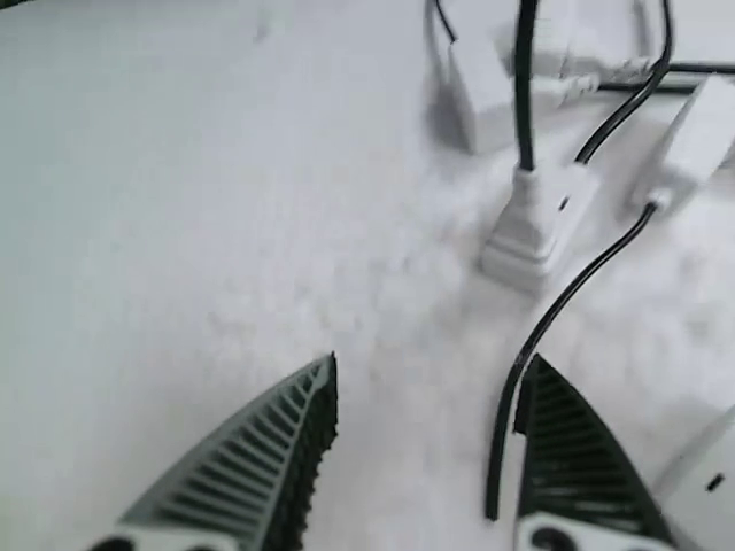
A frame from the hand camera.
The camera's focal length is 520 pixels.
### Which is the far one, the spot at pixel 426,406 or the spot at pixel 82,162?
The spot at pixel 82,162.

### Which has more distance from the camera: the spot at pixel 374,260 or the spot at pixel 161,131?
The spot at pixel 161,131.

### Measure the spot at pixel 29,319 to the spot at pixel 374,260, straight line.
193 millimeters.

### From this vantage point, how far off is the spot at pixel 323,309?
237 millimeters.

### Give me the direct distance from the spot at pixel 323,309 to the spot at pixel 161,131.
174 millimeters.

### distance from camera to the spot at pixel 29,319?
281 millimeters.

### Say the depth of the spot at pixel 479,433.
195 millimeters.

